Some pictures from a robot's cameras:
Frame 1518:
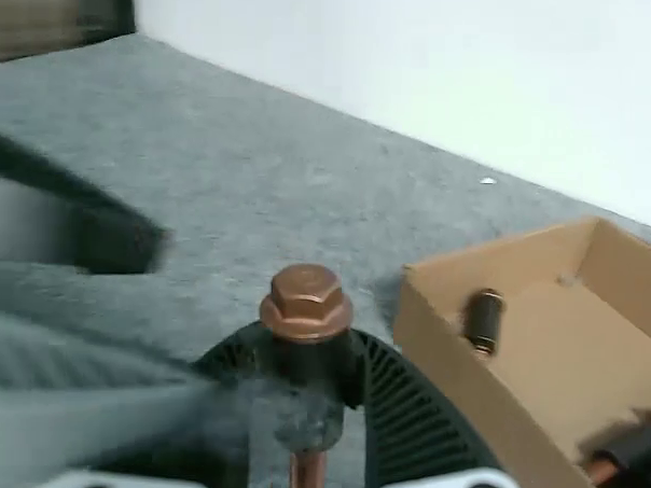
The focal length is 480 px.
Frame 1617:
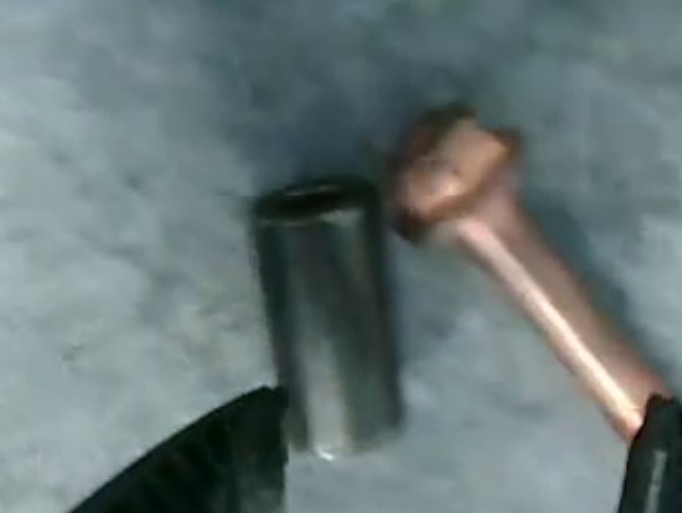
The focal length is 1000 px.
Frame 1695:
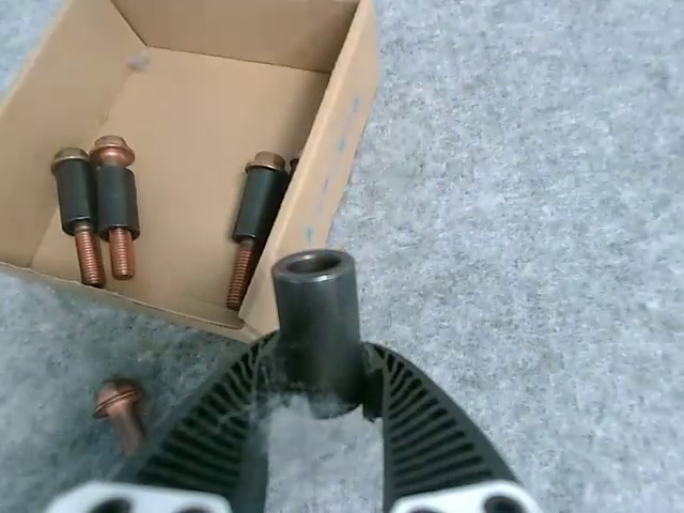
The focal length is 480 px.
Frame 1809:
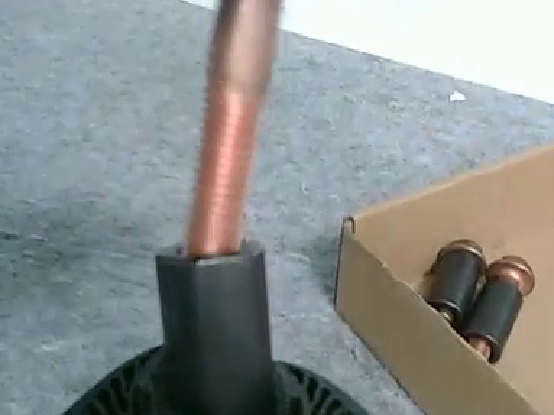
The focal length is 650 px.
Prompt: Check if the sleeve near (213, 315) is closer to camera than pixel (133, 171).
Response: Yes.

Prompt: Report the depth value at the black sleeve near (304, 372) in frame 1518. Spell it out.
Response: Four inches.

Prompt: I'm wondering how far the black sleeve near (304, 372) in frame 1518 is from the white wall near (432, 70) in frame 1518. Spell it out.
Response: Seventeen inches.

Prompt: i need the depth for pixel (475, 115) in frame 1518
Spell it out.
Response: Eighteen inches.

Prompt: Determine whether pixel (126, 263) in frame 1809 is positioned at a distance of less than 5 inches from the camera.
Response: No.

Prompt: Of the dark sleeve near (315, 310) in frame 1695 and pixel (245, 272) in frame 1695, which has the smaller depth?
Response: The dark sleeve near (315, 310) in frame 1695.

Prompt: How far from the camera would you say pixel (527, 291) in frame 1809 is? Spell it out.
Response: Eleven inches.

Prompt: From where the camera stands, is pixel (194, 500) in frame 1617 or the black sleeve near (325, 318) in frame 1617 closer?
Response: Pixel (194, 500) in frame 1617.

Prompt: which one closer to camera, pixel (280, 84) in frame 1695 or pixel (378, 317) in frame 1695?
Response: Pixel (378, 317) in frame 1695.

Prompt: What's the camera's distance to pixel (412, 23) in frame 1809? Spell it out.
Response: Nineteen inches.

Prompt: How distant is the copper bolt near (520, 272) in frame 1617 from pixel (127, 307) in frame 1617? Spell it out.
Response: Two inches.

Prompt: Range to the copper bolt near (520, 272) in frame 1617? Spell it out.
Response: Five inches.

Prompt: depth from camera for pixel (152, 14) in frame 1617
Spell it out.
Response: Five inches.

